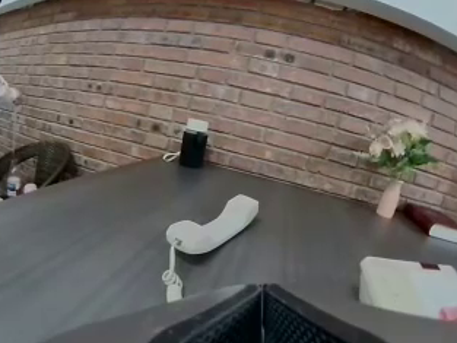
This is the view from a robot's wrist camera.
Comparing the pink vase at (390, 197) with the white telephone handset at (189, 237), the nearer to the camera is the white telephone handset.
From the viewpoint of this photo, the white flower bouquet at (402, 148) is 57.5 centimeters away.
